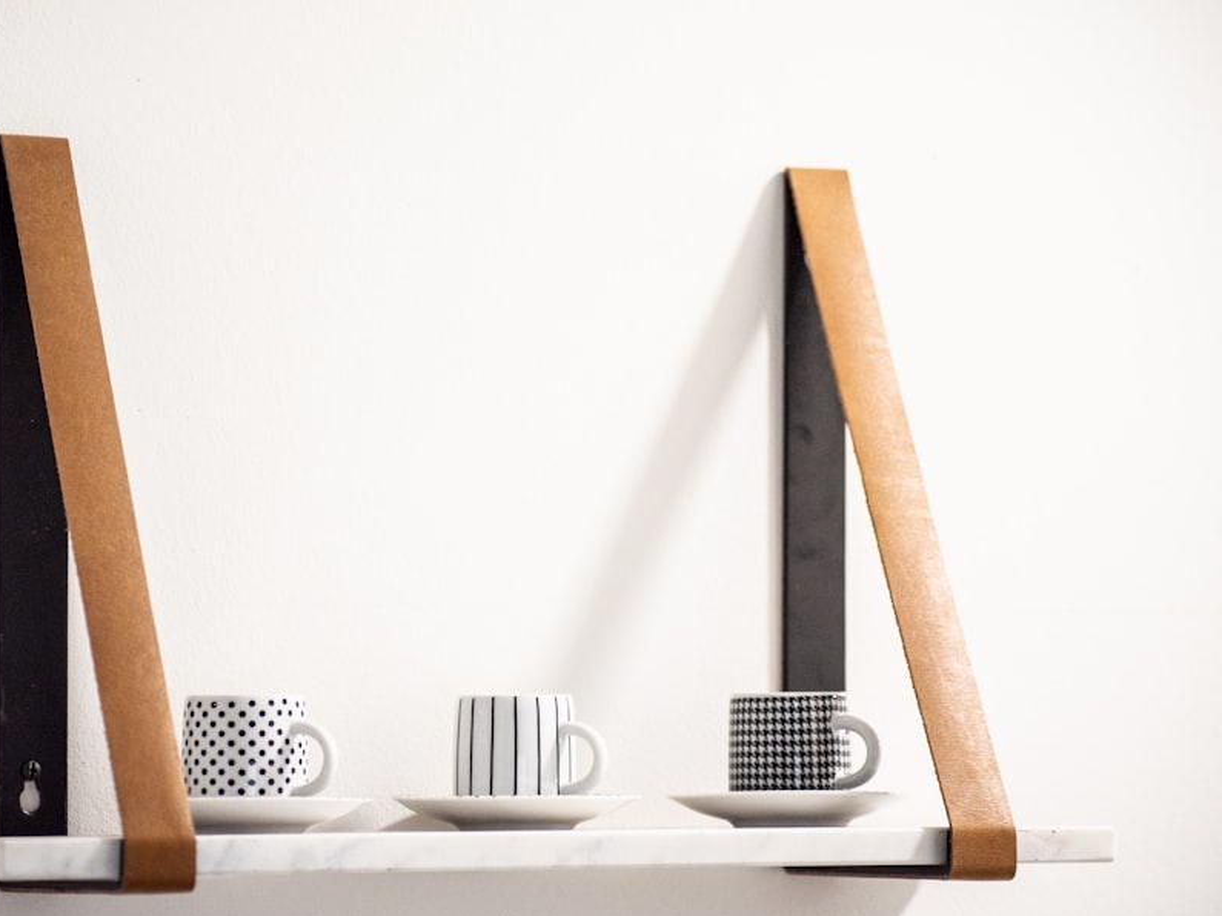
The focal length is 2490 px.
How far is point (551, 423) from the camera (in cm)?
145.6
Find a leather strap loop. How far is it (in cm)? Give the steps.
Location: (99, 517)
Opposite edges: (25, 136), (166, 886)
Apparent size = √((166 - 25)² + (886 - 136)²) = 763 px
Actual size ≈ 38.5 cm
Distance from the camera = focal length × actual size / apparent size = 2490 × 38.5 / 763 = 125.6 cm
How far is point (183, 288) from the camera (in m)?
1.410
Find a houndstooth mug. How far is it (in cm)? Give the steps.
Location: (796, 743)
Opposite edges: (730, 738), (879, 747)
Apparent size = √((879 - 730)² + (747 - 738)²) = 149 px
Actual size ≈ 8.0 cm
Distance from the camera = focal length × actual size / apparent size = 2490 × 8.0 / 149 = 133.7 cm
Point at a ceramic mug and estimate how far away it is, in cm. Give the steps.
Location: (251, 747)
Opposite edges: (182, 740), (335, 755)
Apparent size = √((335 - 182)² + (755 - 740)²) = 154 px
Actual size ≈ 8.0 cm
Distance from the camera = focal length × actual size / apparent size = 2490 × 8.0 / 154 = 129.4 cm
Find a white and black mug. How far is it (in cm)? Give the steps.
Location: (523, 746)
Opposite edges: (458, 741), (607, 753)
Apparent size = √((607 - 458)² + (753 - 741)²) = 149 px
Actual size ≈ 7.8 cm
Distance from the camera = focal length × actual size / apparent size = 2490 × 7.8 / 149 = 130.3 cm
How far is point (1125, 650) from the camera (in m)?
1.513
